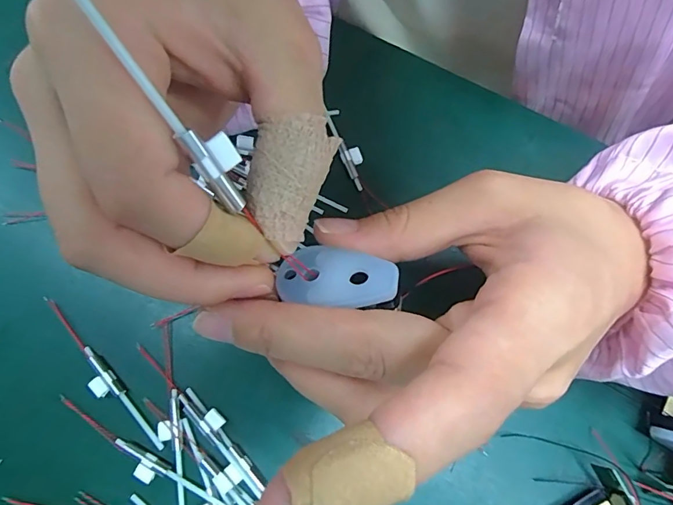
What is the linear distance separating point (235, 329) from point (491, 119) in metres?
0.20

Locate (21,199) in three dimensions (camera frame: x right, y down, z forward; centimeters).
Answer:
(-16.5, -2.7, 22.8)

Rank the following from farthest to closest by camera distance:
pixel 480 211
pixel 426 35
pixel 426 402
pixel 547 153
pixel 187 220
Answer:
1. pixel 426 35
2. pixel 547 153
3. pixel 480 211
4. pixel 187 220
5. pixel 426 402

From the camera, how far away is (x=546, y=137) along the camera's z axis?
0.809ft

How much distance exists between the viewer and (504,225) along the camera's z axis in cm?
13.1

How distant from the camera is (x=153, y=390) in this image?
0.20 metres

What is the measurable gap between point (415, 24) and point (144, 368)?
24.4 cm

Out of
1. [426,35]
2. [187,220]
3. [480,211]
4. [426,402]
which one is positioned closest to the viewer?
[426,402]

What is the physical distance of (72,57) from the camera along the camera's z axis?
3.67 inches

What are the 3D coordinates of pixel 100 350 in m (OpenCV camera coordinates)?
(-0.113, 0.047, 0.210)

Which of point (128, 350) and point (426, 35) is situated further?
point (426, 35)

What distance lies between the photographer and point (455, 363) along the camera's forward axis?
8.6cm

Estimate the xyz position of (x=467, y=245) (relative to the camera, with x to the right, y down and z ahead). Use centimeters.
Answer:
(4.1, -0.2, 13.9)

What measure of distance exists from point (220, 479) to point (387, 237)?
13.3 cm

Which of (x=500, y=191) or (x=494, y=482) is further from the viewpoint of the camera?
(x=494, y=482)

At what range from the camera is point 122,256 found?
10.7 cm

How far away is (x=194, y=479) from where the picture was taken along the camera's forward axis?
7.67 inches

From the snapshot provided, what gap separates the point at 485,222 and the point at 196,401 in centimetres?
15.2

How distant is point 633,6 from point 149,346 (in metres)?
0.26

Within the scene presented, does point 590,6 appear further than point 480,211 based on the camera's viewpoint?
Yes

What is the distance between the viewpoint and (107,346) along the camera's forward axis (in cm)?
21.0

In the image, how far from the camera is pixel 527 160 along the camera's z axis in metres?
0.25

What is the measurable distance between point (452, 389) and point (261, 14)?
0.10 metres
